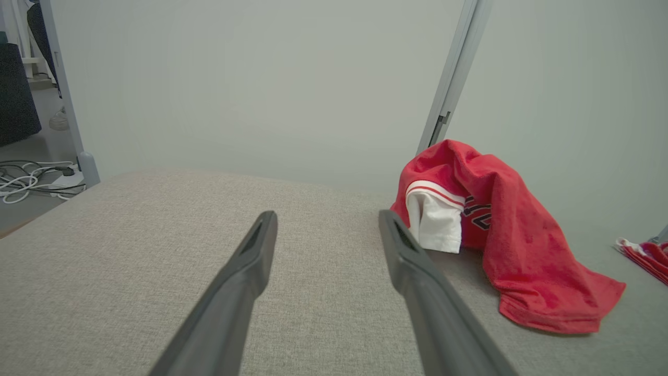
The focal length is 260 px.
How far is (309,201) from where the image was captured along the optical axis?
1.324 ft

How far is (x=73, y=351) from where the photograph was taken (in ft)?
0.564

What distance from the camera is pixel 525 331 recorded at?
0.788 feet

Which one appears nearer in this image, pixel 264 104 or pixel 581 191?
pixel 264 104

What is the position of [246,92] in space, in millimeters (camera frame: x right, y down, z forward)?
(-228, -285, 663)

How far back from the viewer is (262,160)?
0.752 meters

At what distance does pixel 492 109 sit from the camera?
703 mm

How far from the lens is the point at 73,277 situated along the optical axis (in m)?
0.223

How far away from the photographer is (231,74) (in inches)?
25.24

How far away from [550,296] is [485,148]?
1.988 feet

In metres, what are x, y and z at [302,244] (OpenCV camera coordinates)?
(-0.037, 0.050, 0.302)

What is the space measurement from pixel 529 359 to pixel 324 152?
2.065 feet

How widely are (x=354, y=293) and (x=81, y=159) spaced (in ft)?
3.092

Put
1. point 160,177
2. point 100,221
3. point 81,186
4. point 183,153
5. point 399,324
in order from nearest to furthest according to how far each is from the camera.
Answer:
point 399,324 < point 100,221 < point 160,177 < point 183,153 < point 81,186

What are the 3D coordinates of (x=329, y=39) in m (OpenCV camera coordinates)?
(-0.012, -0.389, 0.610)

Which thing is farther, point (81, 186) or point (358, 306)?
point (81, 186)

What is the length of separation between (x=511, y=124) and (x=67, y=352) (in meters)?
0.948

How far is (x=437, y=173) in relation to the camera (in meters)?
0.271

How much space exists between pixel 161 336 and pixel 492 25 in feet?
2.796

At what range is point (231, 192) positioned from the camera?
0.398 m

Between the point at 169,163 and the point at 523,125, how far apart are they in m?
1.031

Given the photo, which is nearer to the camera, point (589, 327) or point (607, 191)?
point (589, 327)

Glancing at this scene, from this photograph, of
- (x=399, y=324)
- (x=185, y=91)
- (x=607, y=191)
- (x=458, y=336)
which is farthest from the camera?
(x=607, y=191)
